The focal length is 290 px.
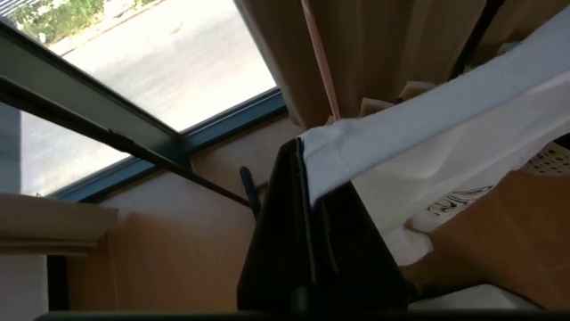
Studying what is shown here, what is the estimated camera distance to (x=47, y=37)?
0.865m

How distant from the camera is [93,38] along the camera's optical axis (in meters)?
0.922

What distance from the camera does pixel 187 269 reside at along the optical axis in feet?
3.277

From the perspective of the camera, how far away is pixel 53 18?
2.705ft

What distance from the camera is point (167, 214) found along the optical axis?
1071 mm

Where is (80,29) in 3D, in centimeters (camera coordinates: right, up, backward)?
(-62.4, 41.0, -88.2)

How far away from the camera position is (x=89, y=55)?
97.7 cm

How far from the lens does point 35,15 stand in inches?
31.50

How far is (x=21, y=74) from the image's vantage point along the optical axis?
0.440m

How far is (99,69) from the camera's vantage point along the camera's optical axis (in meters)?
1.041
